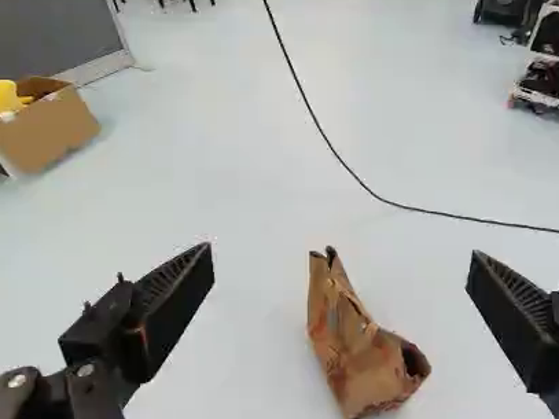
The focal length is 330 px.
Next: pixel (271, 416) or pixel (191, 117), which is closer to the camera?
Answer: Pixel (271, 416).
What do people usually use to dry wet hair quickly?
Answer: A hair dryer
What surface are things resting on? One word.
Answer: Floor
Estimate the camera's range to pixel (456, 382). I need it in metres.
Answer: About 0.92 metres.
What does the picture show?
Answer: A robot gripper's two black fingers reach toward a crumpled brown paper object on a pale floor, with a cable and a cardboard box further back.
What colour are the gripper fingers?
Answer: Black
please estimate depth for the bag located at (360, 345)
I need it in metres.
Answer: About 0.79 metres.
